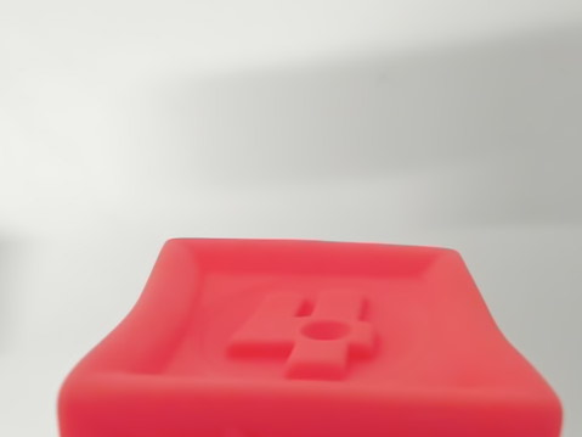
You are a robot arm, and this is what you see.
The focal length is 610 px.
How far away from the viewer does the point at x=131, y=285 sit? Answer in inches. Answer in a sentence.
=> The point at x=131, y=285 is at a depth of 10.0 inches.
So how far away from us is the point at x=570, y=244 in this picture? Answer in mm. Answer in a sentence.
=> In camera coordinates, the point at x=570, y=244 has a depth of 239 millimeters.
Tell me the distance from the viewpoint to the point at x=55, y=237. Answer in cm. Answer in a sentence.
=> The range from the camera to the point at x=55, y=237 is 25.0 centimeters.
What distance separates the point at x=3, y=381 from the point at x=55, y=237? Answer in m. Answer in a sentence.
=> The real-world distance between the point at x=3, y=381 and the point at x=55, y=237 is approximately 0.070 meters.
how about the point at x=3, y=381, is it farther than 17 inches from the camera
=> No
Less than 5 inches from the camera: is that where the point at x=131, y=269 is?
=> No
